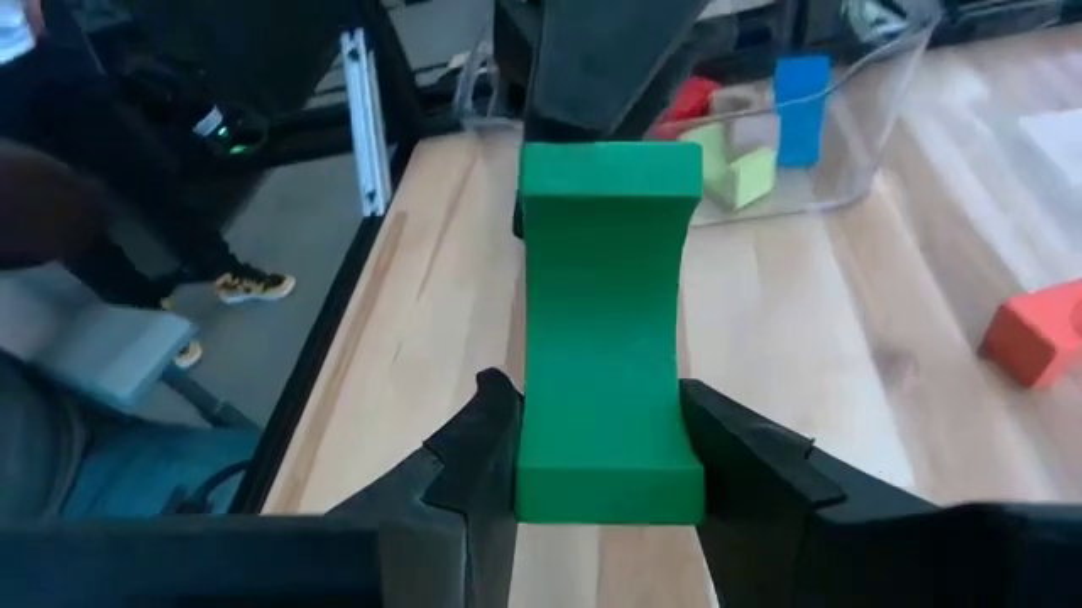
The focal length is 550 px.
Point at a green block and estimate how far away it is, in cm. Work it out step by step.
Position in the image: (611, 470)
Edge pixels: (610, 142), (610, 522)
Size in the image = 522 - 142 = 380 px
Physical size ~ 6.1 cm
Distance from the camera = focal length * physical size / size in the image = 550 * 6.1 / 380 = 8.8 cm
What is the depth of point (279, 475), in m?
0.31
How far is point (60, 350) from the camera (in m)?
0.57
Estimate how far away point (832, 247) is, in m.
0.32
